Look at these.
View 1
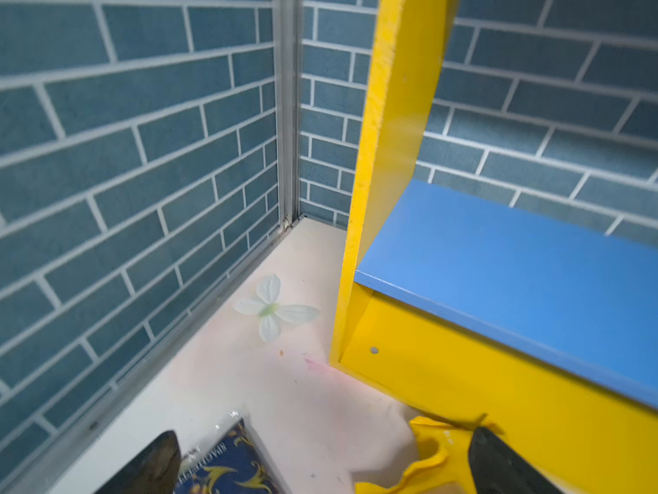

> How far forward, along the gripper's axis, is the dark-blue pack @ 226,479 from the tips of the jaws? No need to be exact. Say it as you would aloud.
eight centimetres
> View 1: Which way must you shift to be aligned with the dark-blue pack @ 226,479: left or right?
left
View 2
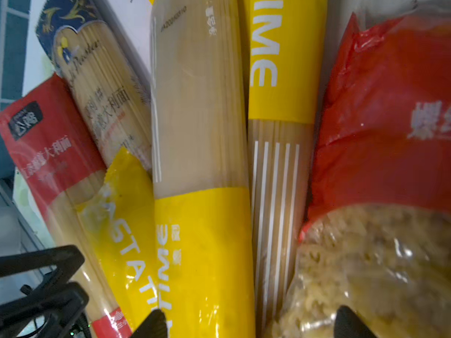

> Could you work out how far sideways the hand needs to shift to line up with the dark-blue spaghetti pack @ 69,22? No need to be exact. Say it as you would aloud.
left by sixteen centimetres
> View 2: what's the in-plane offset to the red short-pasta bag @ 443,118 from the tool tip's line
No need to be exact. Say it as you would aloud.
right by seven centimetres, up by seven centimetres
